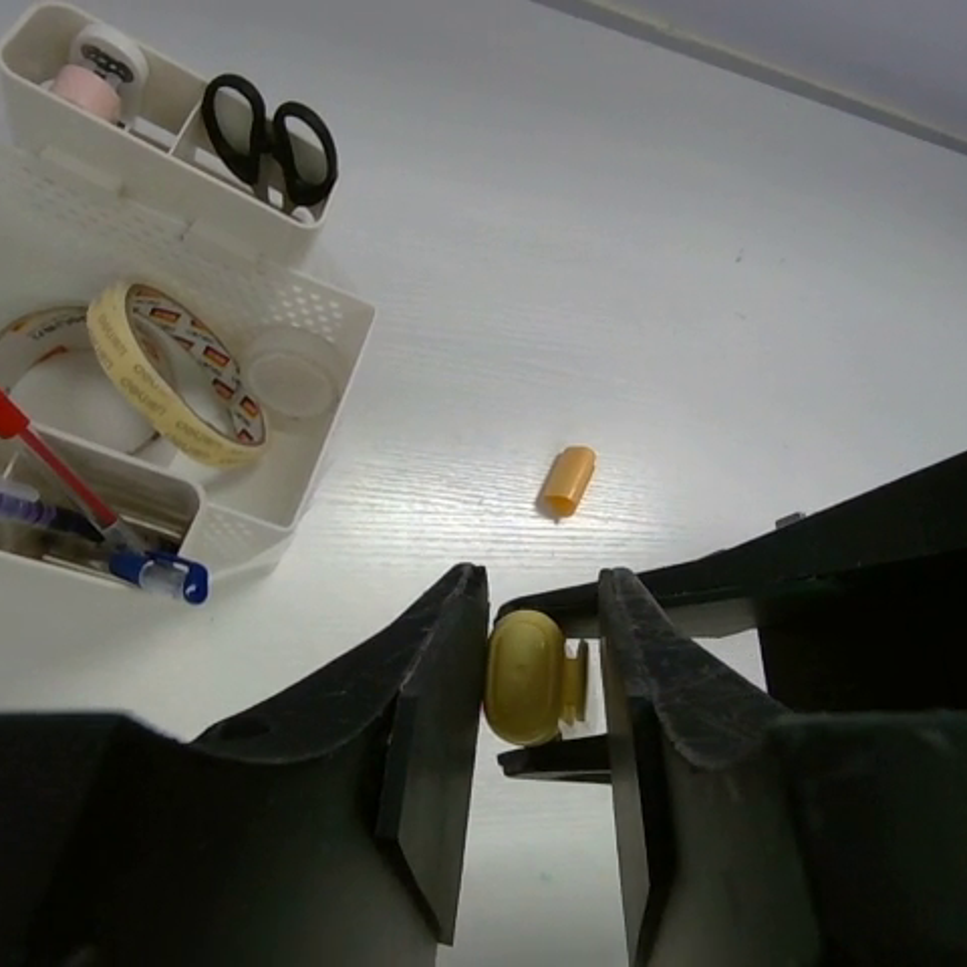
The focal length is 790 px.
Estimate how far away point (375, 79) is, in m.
0.526
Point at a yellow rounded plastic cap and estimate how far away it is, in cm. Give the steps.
Position in the image: (524, 645)
Edge pixels: (520, 744), (527, 611)
Apparent size = sqrt((527 - 520)^2 + (744 - 611)^2) = 133 px
Actual size: about 2.3 cm
Depth = focal length * actual size / apparent size = 790 * 2.3 / 133 = 13.7 cm
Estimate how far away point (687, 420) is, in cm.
55.9
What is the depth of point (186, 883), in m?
0.044
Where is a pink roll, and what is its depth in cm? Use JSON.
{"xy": [77, 85], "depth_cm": 29.6}
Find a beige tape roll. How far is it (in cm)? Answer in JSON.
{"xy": [127, 311], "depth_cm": 35.8}
